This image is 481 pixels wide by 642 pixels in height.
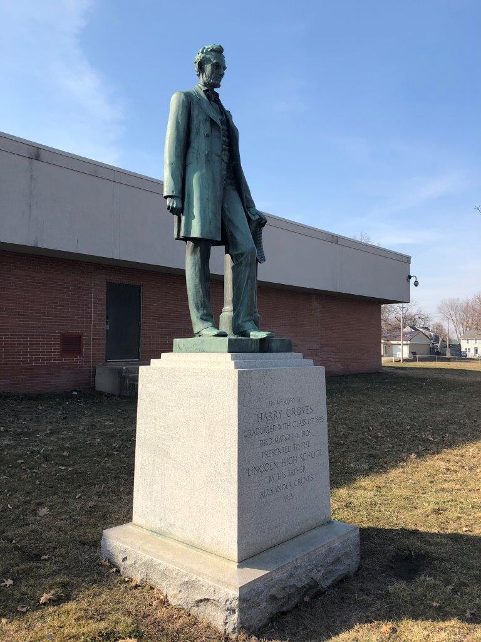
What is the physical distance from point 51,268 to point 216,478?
1014cm

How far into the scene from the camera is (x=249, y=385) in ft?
9.96

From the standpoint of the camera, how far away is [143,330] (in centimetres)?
1386

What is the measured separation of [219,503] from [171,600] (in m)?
0.63

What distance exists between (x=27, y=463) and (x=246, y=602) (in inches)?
160

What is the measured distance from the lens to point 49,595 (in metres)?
3.00

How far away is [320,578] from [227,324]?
6.03ft

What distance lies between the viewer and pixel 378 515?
14.7 feet

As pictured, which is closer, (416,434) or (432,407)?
(416,434)

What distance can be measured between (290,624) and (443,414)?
880cm

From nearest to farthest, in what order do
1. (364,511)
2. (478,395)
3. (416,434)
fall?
(364,511) < (416,434) < (478,395)

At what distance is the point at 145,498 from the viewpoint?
347 centimetres

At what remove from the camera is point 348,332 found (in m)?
21.0

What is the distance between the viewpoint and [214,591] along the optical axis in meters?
2.72

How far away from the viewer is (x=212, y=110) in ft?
12.5

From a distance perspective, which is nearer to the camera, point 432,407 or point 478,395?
point 432,407

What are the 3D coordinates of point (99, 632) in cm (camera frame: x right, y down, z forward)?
(-75, 166, 266)

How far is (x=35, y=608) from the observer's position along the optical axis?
9.50ft

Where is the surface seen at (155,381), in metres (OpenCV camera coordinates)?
(-0.59, 0.42, 3.46)

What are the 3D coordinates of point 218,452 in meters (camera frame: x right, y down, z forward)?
(-0.13, 0.79, 3.02)

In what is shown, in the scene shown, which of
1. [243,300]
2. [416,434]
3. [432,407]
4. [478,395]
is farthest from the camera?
[478,395]

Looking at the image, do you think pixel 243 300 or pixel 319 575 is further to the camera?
pixel 243 300

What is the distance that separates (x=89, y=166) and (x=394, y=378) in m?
13.6
